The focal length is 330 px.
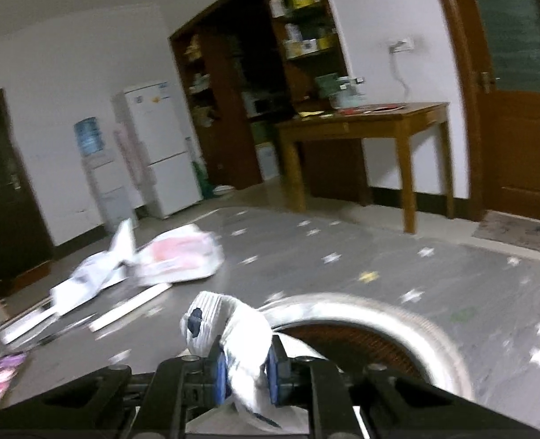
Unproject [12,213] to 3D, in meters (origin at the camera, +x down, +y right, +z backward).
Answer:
(-0.158, -2.630, -2.653)

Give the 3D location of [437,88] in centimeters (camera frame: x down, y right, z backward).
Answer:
(-83.7, 104.1, -175.4)

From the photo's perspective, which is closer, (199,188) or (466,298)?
(466,298)

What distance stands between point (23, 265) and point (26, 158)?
3.742 feet

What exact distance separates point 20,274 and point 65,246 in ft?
2.010

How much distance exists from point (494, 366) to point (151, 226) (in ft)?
10.576

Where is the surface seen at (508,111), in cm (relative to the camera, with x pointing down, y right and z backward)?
(-72.5, 149.3, -159.9)

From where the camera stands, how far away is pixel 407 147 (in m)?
1.347

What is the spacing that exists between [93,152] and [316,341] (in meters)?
3.458

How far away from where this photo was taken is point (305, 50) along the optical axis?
2.493 meters

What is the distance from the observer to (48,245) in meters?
2.920

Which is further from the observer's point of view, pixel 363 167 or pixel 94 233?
pixel 94 233

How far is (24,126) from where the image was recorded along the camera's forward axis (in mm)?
2632

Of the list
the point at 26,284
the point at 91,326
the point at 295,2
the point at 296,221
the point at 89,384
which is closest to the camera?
the point at 89,384

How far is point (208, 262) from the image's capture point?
49.9 cm

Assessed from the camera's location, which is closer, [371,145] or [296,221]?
[296,221]

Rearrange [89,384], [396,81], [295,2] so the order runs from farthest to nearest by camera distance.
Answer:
[295,2] → [396,81] → [89,384]

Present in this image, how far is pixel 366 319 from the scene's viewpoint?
1.144 ft

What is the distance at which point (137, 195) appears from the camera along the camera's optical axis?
338.4 cm

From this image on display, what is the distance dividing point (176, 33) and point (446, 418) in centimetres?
417.1

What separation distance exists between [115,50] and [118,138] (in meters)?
1.083

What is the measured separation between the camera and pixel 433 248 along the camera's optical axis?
452 mm

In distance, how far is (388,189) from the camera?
232.8 cm
